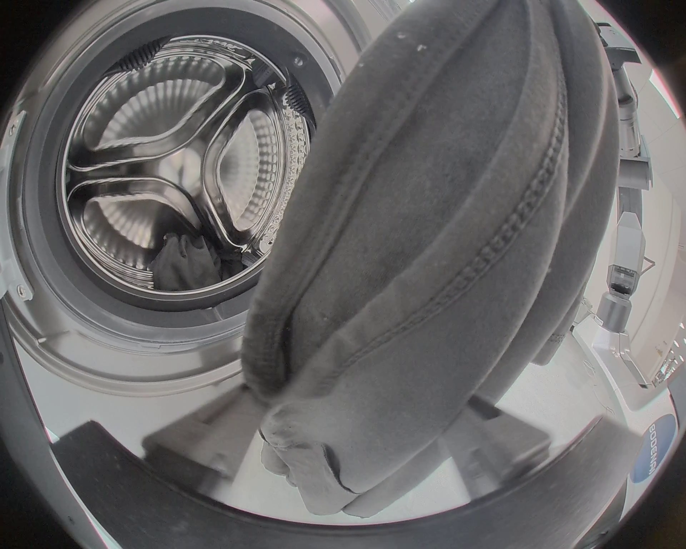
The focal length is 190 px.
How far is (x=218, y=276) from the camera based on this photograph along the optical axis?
28.2cm

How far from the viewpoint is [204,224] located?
0.346m

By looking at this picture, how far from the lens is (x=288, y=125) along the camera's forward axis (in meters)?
0.360

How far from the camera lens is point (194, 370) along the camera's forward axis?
163 millimetres

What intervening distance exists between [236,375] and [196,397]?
0.204ft

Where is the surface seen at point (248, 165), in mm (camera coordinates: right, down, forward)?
(-228, -263, 380)

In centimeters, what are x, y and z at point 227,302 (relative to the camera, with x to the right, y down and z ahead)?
(-15.3, 3.8, 22.3)

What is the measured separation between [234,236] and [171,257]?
23.7cm

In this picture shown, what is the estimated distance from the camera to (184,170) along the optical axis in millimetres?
257

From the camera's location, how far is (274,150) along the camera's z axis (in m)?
0.403

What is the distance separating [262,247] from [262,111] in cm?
34.8

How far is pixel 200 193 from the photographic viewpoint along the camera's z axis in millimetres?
306

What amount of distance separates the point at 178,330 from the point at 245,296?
101mm

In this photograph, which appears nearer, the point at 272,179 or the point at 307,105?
the point at 307,105

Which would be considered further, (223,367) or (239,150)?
(239,150)

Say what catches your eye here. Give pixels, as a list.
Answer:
- drum [143,135]

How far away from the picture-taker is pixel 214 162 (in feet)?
0.979

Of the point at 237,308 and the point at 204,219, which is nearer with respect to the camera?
the point at 237,308
